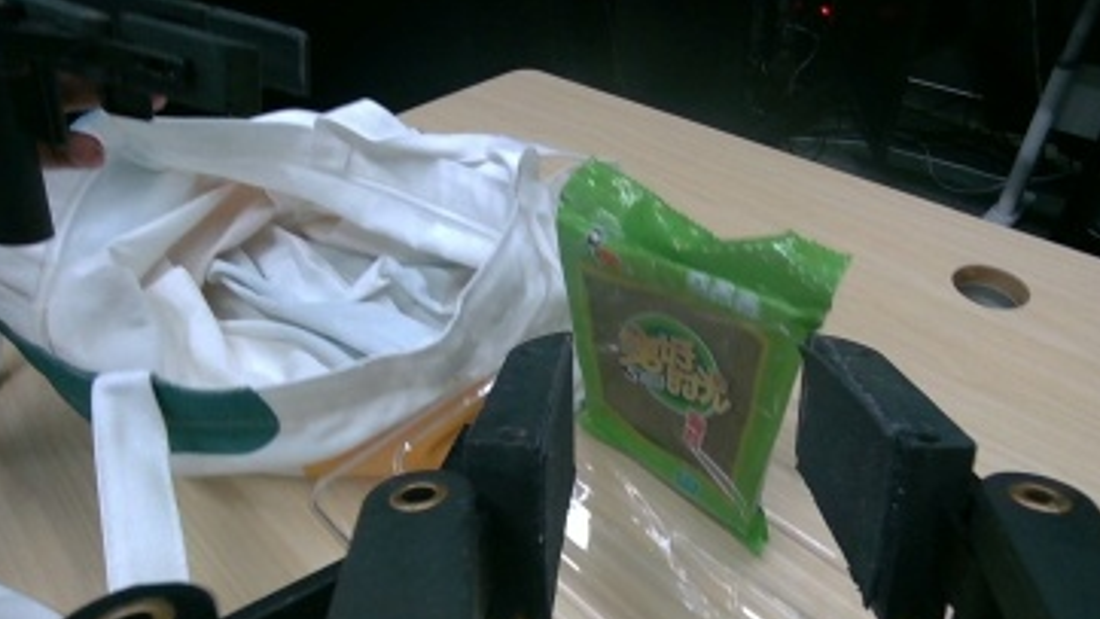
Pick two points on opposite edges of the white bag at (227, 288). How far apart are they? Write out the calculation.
Physical span ≈ 24.2 cm
Endpoints: (65, 395), (463, 134)
Span in the image = √((463 − 65)² + (395 − 134)²) = 476 px
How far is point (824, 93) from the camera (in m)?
1.977
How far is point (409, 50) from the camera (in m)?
1.277
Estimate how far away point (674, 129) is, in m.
0.628
